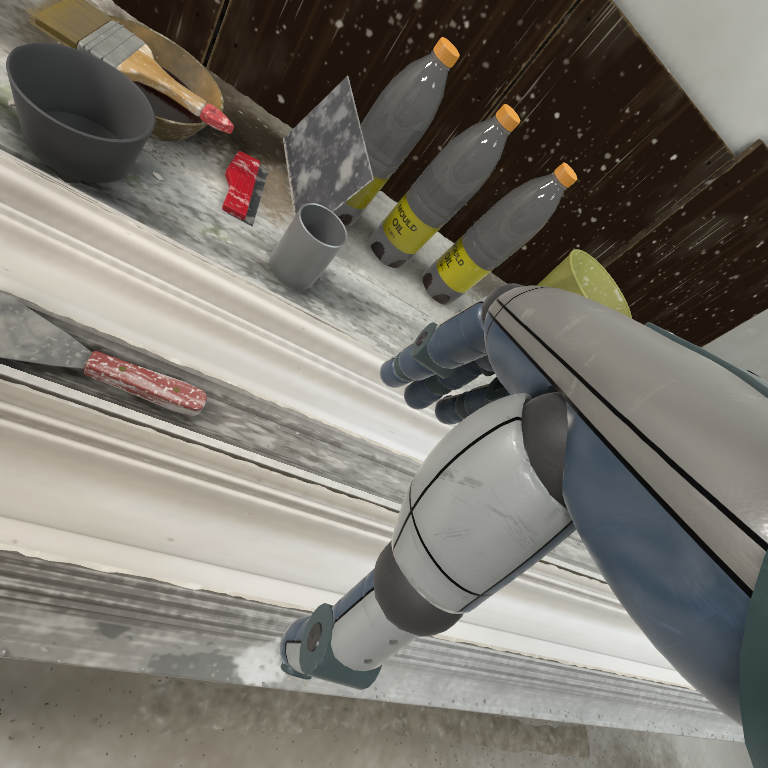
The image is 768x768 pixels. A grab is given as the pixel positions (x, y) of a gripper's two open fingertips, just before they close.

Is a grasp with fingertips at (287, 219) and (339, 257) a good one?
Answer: Yes

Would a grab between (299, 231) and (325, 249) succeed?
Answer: No

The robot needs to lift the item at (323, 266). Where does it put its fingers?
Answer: [[286, 218], [339, 260]]

